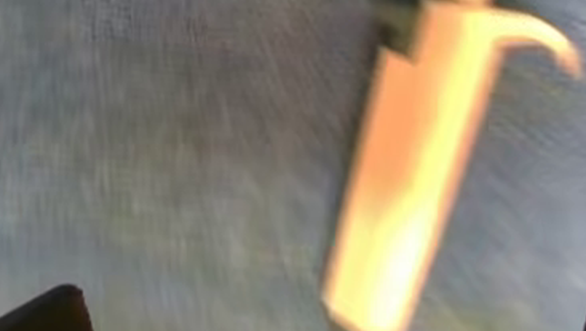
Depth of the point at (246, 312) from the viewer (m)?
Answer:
About 0.218 meters
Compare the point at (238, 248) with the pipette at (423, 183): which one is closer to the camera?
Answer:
The pipette at (423, 183)
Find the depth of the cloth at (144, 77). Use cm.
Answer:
About 18.1 centimeters
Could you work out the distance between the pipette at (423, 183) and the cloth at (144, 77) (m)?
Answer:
About 0.101 meters
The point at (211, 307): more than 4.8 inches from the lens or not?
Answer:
Yes
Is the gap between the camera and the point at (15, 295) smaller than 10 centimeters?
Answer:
No
